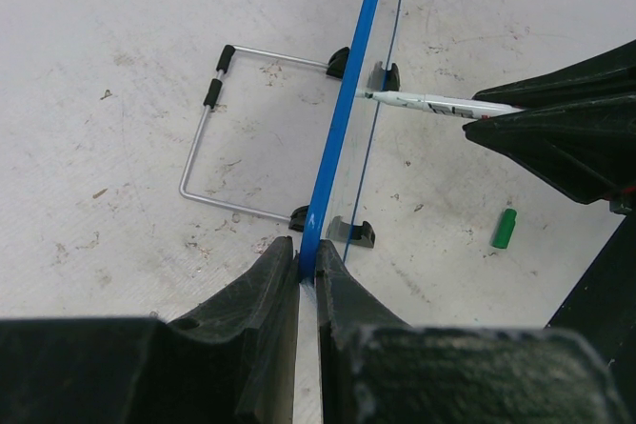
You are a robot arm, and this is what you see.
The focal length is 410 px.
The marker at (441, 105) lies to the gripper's right.
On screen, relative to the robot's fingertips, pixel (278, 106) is higher.
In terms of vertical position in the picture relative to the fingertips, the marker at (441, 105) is further up.
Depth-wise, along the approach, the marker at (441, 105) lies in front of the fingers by 11 cm.
